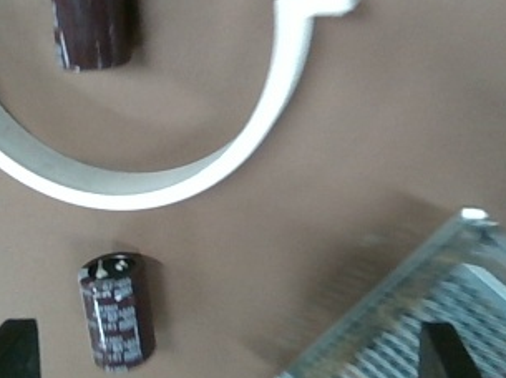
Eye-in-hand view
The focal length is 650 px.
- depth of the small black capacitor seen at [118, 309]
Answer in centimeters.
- About 28.2 centimeters from the camera.
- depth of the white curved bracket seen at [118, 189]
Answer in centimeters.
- About 27.5 centimeters from the camera.
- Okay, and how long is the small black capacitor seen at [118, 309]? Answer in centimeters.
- Somewhere around 5.1 centimeters.
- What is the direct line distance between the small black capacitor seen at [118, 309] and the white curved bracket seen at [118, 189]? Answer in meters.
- My estimate is 0.054 meters.
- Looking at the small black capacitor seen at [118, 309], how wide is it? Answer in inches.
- Just about 1.1 inches.
